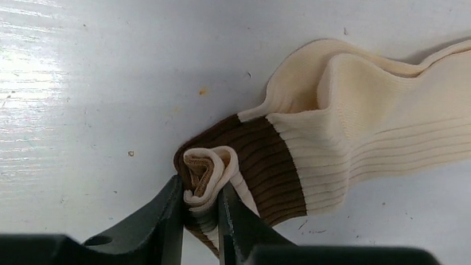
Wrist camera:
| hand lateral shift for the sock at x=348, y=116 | right 7.4 centimeters |
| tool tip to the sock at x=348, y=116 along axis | 3.3 centimeters |
